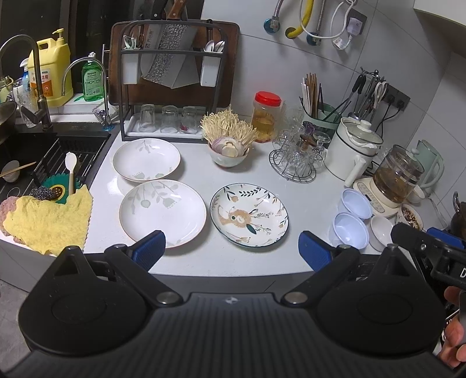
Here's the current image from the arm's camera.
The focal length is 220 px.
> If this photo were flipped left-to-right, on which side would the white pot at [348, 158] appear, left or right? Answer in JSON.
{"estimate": "left"}
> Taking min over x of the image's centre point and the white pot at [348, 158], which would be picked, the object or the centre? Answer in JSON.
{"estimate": "the centre"}
